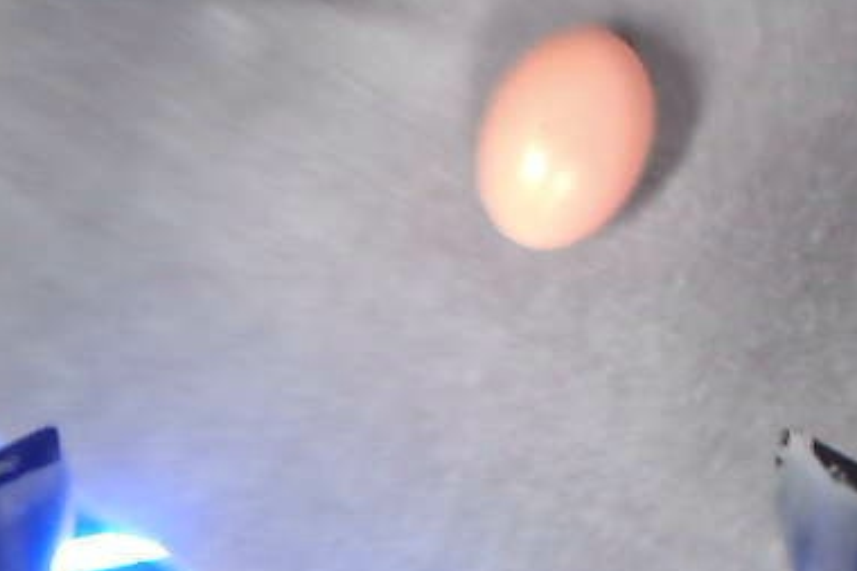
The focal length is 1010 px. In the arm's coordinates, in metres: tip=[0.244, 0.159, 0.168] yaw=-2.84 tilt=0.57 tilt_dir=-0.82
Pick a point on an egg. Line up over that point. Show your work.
Egg: at (567, 136)
Where the gripper would land: (574, 428)
Offset right in the image ≈ 0.004 m
Offset up in the image ≈ 0.073 m
Image right, in the arm's axes = (cos(yaw), sin(yaw)) = (cos(-2.84), sin(-2.84)) = (-0.955, -0.297)
Image up, in the arm's axes = (-sin(yaw), cos(yaw)) = (0.297, -0.955)
Move = offset right × image right + offset up × image up = 0.004 × (-0.955, -0.297) + 0.073 × (0.297, -0.955) = (0.018, -0.071) m
Target = tip + move = (0.244, 0.159) + (0.018, -0.071) = (0.262, 0.088) m
Distance to move = √(0.018² + (-0.071)²) = 0.073 m
Lined up before moving (within 0.02 m)? 0.073 ≥ 0.02, so no
